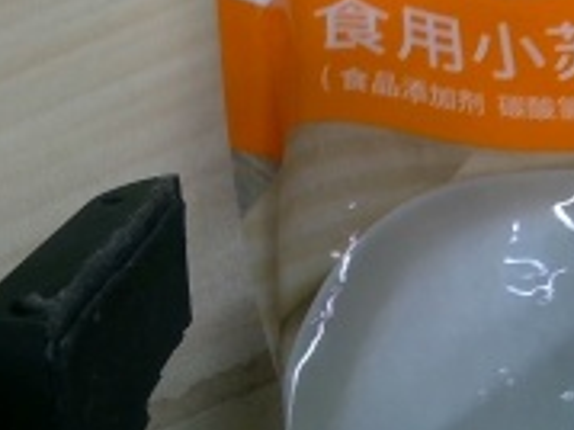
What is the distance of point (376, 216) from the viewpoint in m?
0.099

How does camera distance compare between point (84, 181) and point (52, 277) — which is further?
point (84, 181)

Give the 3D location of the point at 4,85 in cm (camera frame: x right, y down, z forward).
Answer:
(-5.5, -2.6, 14.5)

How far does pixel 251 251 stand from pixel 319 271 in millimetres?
26

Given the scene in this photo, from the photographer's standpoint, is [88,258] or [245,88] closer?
[88,258]

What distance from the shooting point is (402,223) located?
0.097 m

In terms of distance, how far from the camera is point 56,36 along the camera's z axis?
0.482 ft

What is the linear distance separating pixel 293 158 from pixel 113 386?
4.4 centimetres

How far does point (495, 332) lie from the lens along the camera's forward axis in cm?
9.1

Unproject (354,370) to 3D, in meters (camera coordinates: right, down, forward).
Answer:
(0.009, 0.020, 0.092)

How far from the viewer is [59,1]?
15.0 cm

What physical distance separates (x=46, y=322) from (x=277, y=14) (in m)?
0.086

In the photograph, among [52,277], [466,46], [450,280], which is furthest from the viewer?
[466,46]

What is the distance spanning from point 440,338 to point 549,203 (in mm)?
24

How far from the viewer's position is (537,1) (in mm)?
124

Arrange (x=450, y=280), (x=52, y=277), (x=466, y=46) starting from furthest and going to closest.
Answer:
1. (x=466, y=46)
2. (x=450, y=280)
3. (x=52, y=277)

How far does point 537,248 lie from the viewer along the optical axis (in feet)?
0.305

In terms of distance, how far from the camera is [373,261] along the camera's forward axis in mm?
96

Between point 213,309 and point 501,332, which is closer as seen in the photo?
point 501,332

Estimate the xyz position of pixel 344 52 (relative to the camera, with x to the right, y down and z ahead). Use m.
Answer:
(0.010, -0.028, 0.120)

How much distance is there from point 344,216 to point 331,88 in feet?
0.071

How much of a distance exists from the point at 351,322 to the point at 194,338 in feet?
0.125

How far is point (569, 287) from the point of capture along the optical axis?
0.303ft
